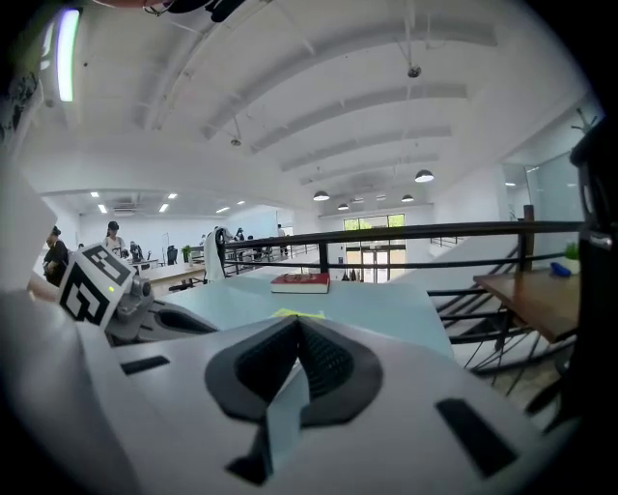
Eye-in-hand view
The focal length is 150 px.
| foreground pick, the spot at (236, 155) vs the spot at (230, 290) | the spot at (230, 290) |
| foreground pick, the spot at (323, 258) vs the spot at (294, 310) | the spot at (294, 310) |
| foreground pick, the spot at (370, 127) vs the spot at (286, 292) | the spot at (286, 292) |
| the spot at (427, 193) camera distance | 5068 mm |
